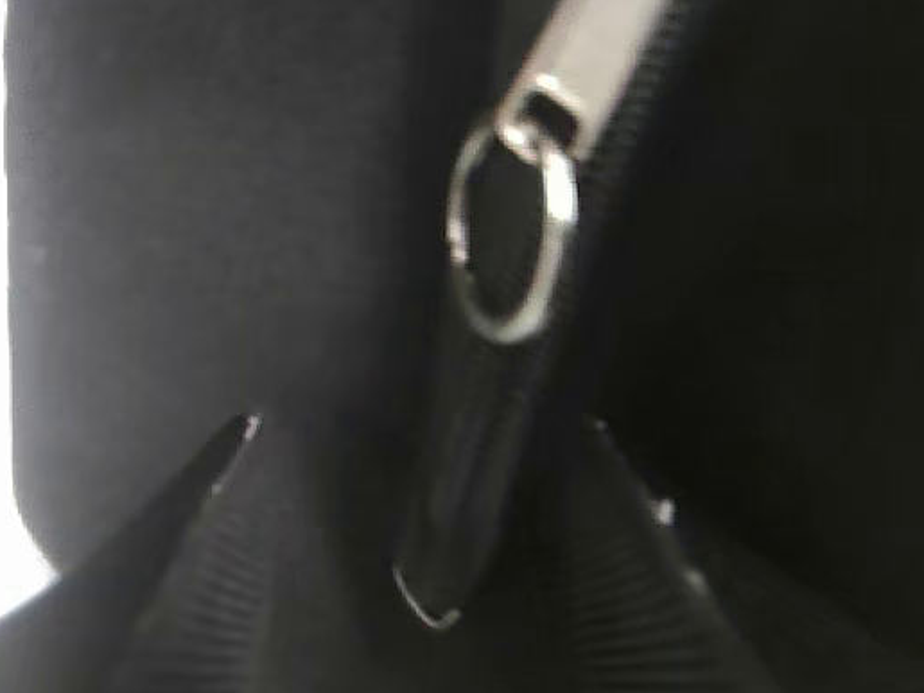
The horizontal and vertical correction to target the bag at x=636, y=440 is 26 mm right and 10 mm up.
